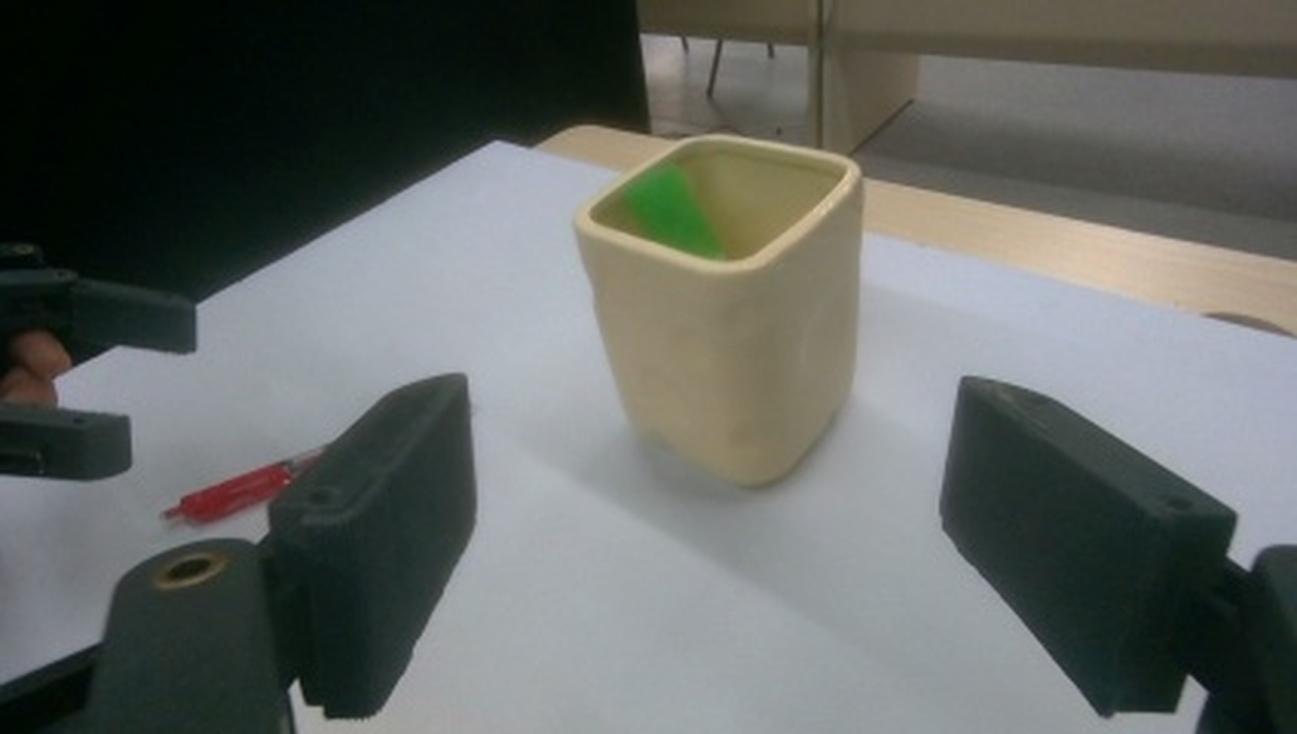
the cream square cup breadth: 9.6 cm
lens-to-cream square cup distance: 21.2 cm
